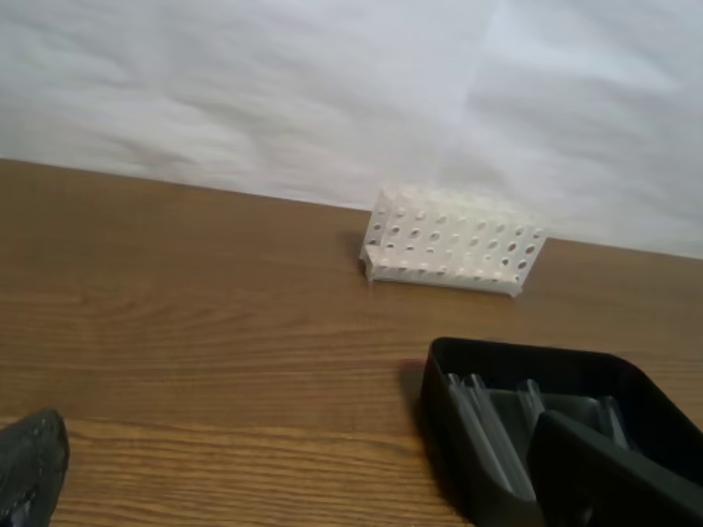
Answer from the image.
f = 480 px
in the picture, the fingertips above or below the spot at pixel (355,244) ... below
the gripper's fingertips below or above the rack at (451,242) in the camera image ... below
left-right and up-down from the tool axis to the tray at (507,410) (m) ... 0.16 right, then 0.19 down
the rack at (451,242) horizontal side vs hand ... right
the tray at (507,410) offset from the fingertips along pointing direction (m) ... 0.21
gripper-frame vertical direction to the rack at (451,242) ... down
